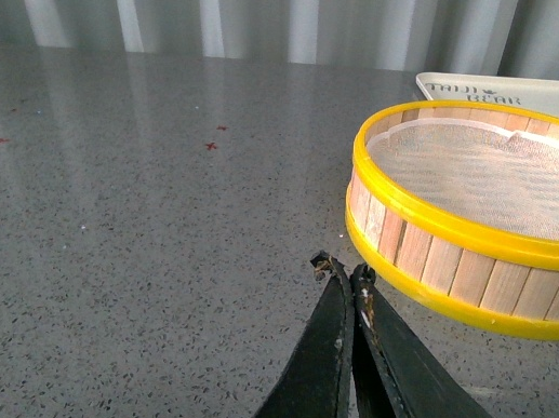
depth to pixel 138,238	319 mm.
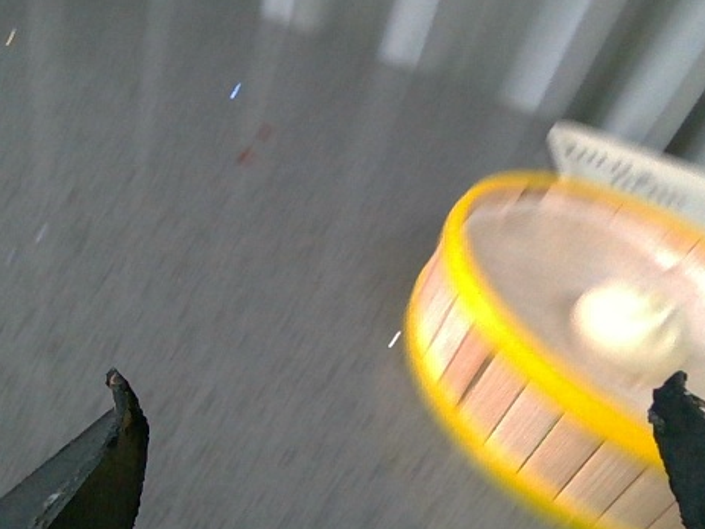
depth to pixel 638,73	689 mm.
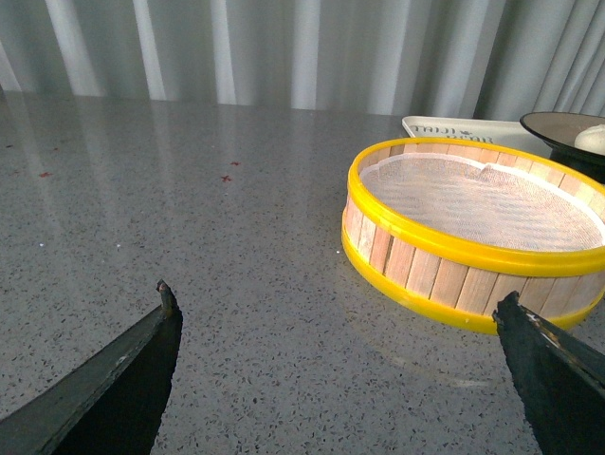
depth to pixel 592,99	708 mm.
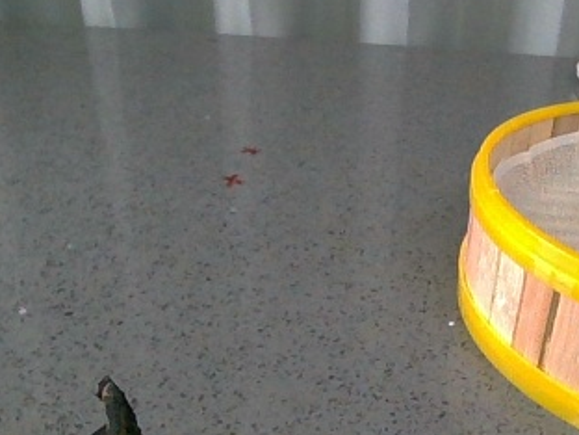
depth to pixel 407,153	508 mm.
